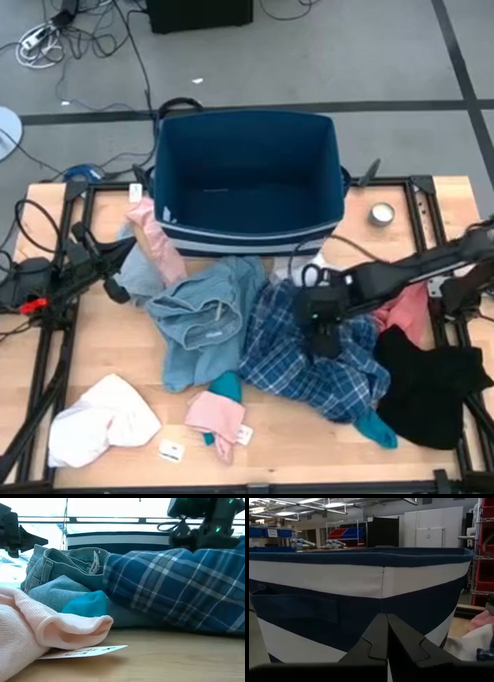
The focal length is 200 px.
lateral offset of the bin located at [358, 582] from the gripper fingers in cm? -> From here, 2 cm left.
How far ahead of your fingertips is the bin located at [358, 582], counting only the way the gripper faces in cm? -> 7 cm forward.
